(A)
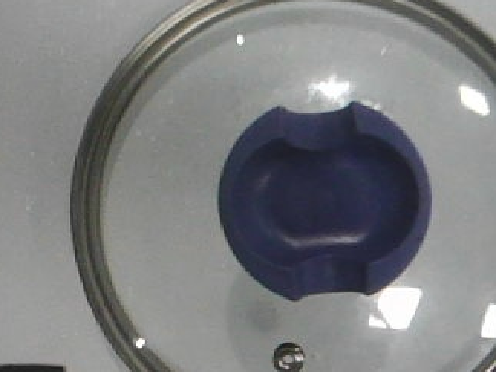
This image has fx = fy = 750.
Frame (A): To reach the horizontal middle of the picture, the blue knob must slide left.
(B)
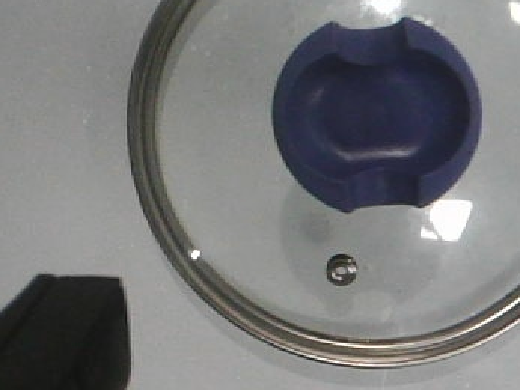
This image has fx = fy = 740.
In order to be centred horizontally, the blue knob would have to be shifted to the left.
